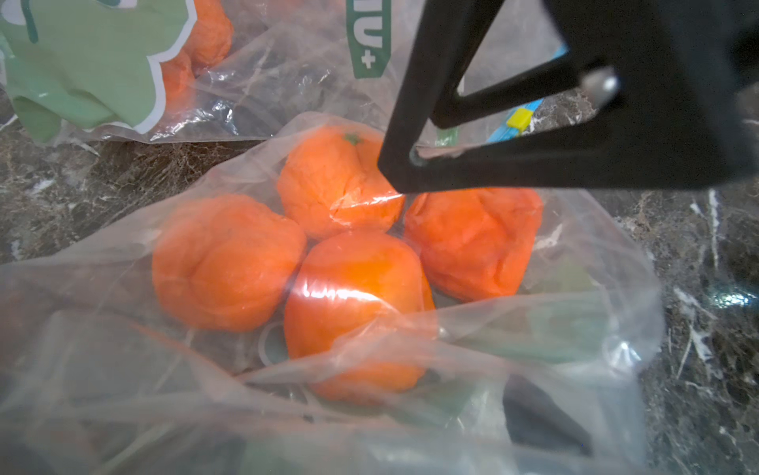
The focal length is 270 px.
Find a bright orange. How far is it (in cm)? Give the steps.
Pixel: (472, 230)
Edge pixels: (412, 244), (533, 244)
Size in pixels = 533 - 412 = 121 px
True size ≈ 5.5 cm
Depth = focal length × true size / size in pixels = 270 × 5.5 / 121 = 12.3 cm
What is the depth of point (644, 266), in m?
0.187
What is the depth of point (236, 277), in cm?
11.1
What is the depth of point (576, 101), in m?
0.249
